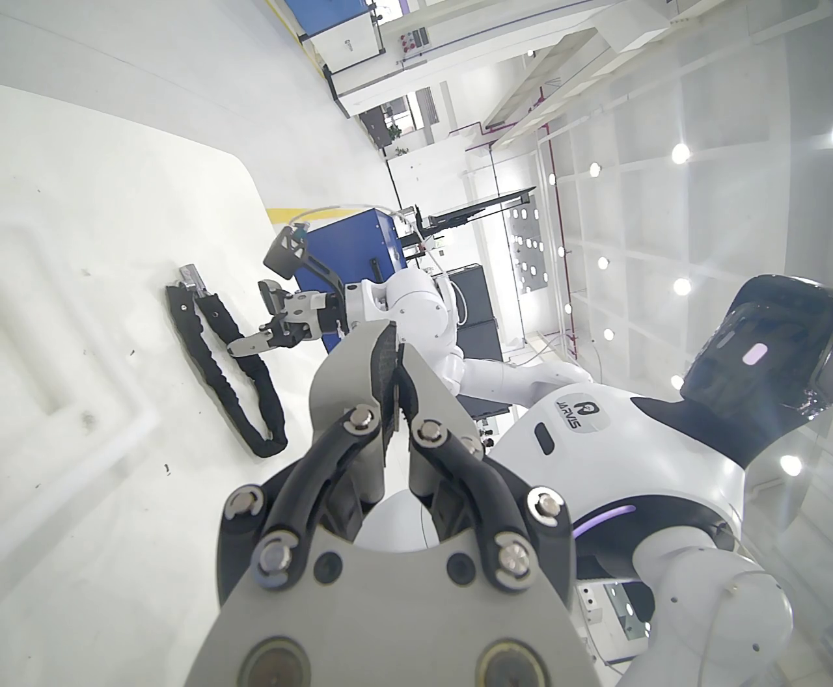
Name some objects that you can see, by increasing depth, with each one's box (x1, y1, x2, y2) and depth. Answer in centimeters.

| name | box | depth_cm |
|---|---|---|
| blue cabinet | [296, 209, 406, 351] | 91.6 |
| blue cabinet | [286, 0, 369, 36] | 334.5 |
| black cabinet | [448, 265, 509, 420] | 408.2 |
| black cabinet | [359, 107, 392, 150] | 582.8 |

